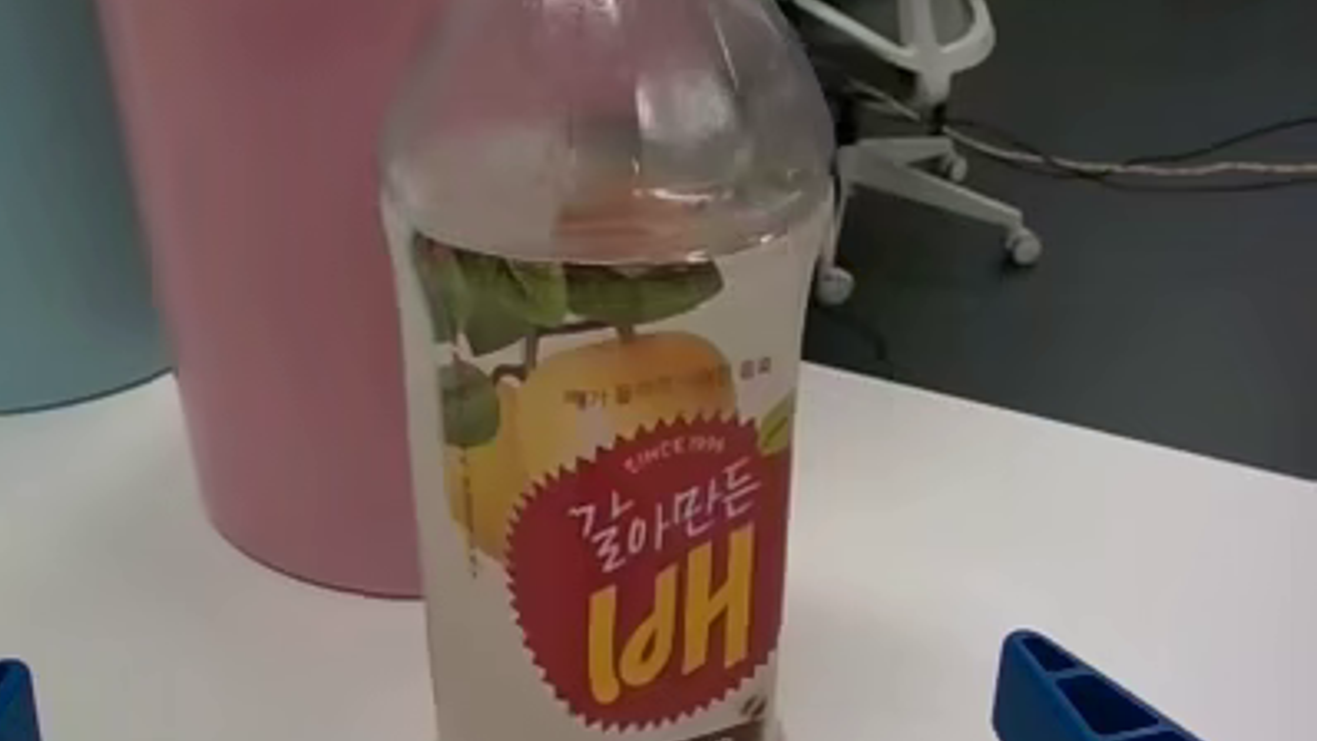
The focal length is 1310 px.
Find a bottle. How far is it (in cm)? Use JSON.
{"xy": [603, 339], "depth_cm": 17.4}
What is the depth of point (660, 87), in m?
0.168
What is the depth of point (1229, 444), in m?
1.811
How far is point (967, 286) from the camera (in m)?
2.294
